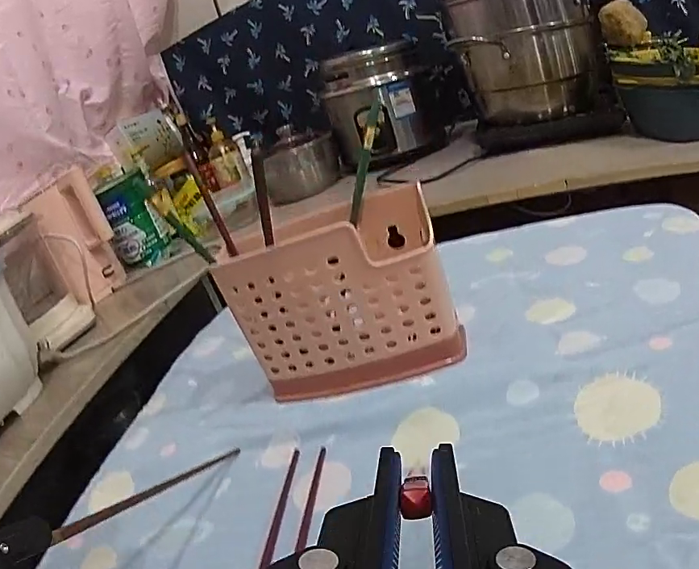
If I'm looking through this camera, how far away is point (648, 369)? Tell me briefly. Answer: Maybe 31 cm.
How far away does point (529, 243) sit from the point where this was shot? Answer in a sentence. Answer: It's about 57 cm away.
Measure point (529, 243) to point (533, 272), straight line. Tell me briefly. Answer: Close to 8 cm.
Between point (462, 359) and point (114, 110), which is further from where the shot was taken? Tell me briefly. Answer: Looks like point (114, 110).
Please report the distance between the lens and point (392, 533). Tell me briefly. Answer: Maybe 8 cm.
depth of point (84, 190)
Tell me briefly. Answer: 79 cm.
